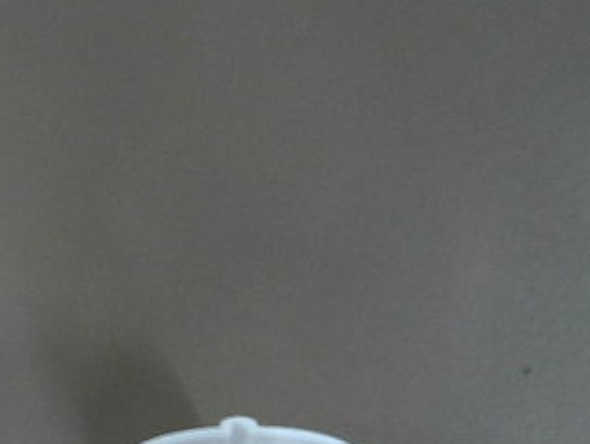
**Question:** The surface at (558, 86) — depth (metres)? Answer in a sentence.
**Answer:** The surface at (558, 86) is at a depth of 0.177 m.

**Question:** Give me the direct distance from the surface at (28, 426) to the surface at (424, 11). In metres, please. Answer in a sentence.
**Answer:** The surface at (28, 426) and the surface at (424, 11) are 0.111 m apart.

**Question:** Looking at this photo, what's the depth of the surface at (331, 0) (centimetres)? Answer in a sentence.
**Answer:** In camera coordinates, the surface at (331, 0) has a depth of 16.6 cm.

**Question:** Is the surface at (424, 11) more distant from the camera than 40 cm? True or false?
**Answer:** false

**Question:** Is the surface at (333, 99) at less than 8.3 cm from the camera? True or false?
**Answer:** false

